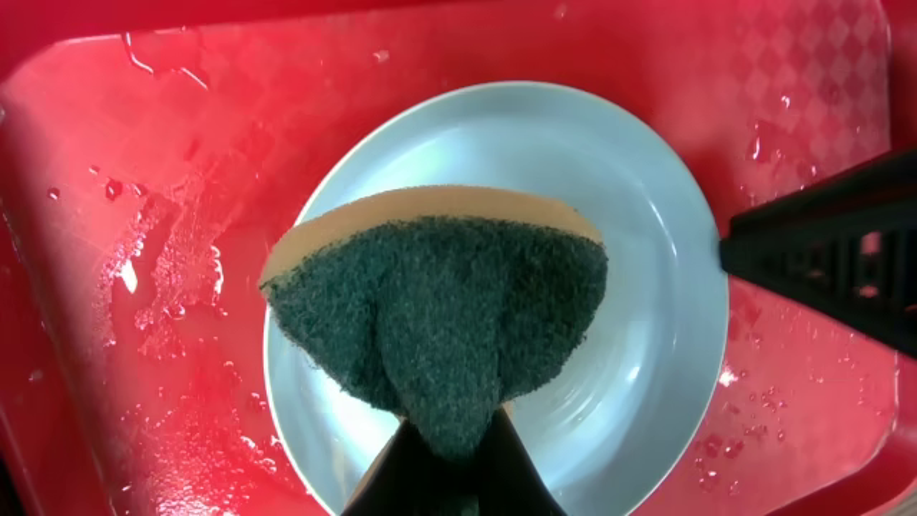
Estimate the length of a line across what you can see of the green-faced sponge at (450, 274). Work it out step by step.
Actual size ~ 4.6 cm
Opposite edges: (343, 388), (525, 195)
Size in pixels = sqrt((525 - 343)**2 + (388 - 195)**2) = 265 px
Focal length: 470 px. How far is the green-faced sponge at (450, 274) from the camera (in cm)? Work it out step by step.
Depth = focal length * actual size / size in pixels = 470 * 4.6 / 265 = 8.2 cm
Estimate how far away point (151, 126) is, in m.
0.151
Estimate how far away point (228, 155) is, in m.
0.158
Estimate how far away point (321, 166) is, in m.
0.167
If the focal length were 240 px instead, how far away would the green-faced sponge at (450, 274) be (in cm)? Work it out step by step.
Depth = focal length * actual size / size in pixels = 240 * 4.6 / 265 = 4.2 cm
